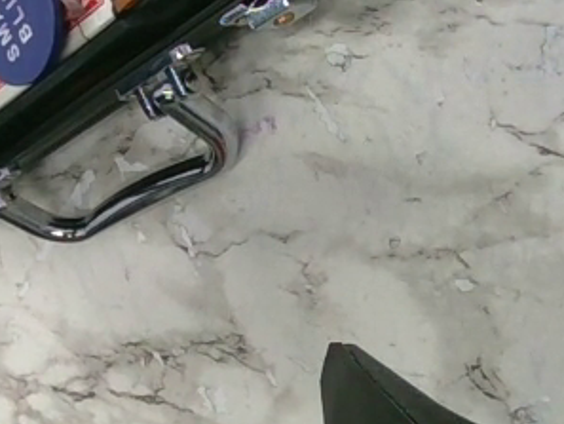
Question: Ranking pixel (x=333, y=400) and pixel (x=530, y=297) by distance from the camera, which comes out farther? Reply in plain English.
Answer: It would be pixel (x=530, y=297).

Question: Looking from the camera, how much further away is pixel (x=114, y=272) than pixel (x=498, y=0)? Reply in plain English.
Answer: About 10.8 centimeters.

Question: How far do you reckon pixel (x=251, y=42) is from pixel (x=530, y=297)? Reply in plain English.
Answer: They're about 11.1 centimeters apart.

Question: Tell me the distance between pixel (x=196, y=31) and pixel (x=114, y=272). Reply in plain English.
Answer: Straight line: 12.8 centimeters.

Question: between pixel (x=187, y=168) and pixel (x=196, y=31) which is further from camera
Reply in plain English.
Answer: Pixel (x=187, y=168) lies farther out.

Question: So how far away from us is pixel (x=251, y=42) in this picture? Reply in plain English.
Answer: I'd say 26.0 centimeters.

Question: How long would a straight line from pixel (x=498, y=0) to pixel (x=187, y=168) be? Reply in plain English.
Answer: That's roughly 11.2 centimeters.

